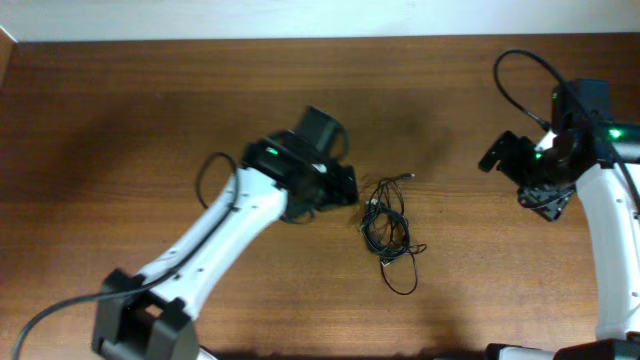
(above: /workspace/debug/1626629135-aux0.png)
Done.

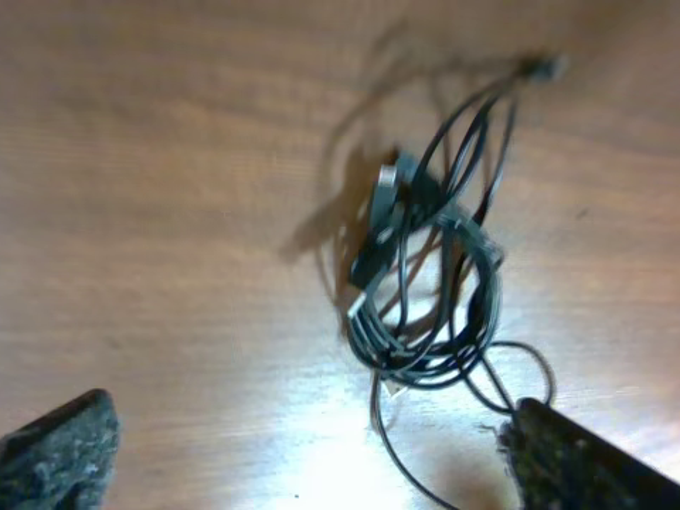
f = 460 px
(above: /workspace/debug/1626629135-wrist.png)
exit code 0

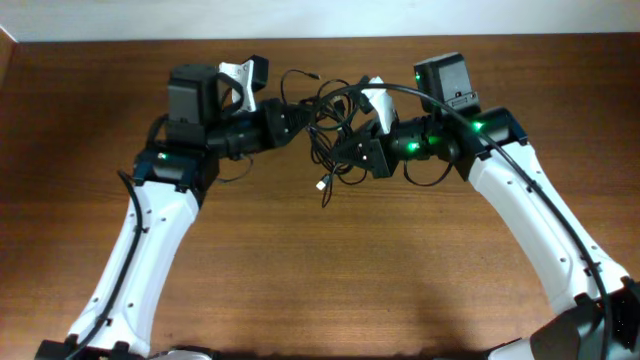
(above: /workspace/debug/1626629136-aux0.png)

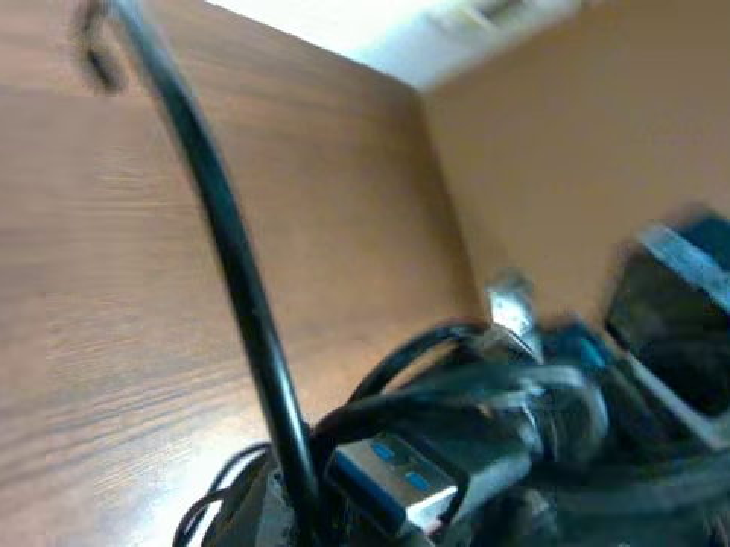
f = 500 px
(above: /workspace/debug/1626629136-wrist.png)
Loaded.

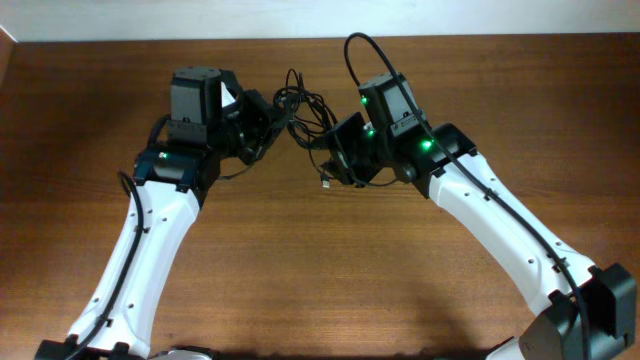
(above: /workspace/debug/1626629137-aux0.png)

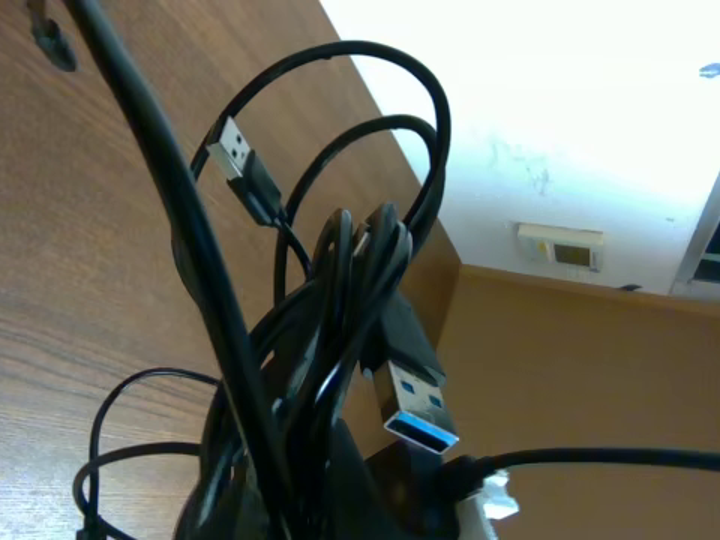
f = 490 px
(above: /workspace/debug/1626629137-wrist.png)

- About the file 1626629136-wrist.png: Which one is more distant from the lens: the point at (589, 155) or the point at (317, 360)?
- The point at (589, 155).
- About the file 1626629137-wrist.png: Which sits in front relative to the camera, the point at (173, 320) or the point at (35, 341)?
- The point at (35, 341).
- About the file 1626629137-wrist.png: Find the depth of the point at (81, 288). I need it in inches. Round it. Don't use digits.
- Twelve inches.
